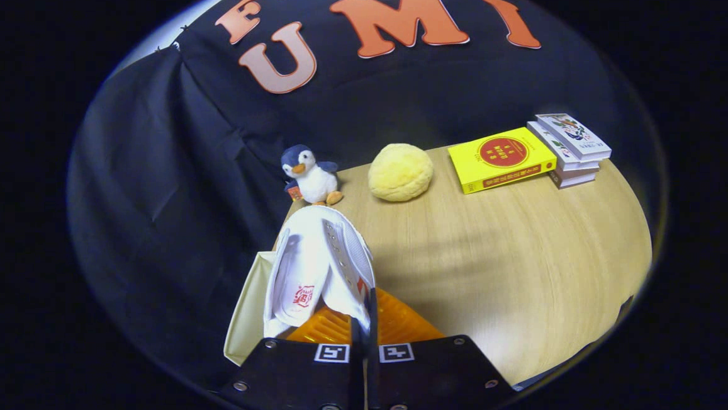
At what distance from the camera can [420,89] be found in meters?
0.534

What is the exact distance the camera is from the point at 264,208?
3.008 ft

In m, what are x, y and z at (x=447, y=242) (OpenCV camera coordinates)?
(0.166, 0.086, 0.381)

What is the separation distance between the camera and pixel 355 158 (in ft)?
2.607

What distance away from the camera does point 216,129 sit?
68.0cm

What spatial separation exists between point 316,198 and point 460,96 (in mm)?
575

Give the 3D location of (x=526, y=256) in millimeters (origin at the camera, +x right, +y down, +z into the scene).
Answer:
(303, 110, 284)

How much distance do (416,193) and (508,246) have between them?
9.78 inches

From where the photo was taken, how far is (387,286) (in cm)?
35.9

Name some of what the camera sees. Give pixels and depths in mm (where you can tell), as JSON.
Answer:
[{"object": "wooden table", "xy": [520, 260], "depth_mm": 285}, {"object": "plush penguin", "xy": [312, 175], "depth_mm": 554}, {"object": "yellow round plush", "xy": [401, 172], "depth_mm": 440}, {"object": "white shoe", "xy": [316, 266]}, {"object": "yellow book", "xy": [501, 158], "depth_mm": 410}]

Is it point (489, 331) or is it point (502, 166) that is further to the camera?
point (502, 166)

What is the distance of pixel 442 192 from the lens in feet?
1.574

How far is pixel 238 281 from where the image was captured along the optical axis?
715 millimetres

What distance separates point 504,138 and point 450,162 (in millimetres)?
186

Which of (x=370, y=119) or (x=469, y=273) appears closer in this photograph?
(x=469, y=273)

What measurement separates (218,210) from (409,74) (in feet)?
3.041

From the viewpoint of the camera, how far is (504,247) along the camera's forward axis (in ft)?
1.052

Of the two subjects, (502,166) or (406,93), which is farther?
(406,93)
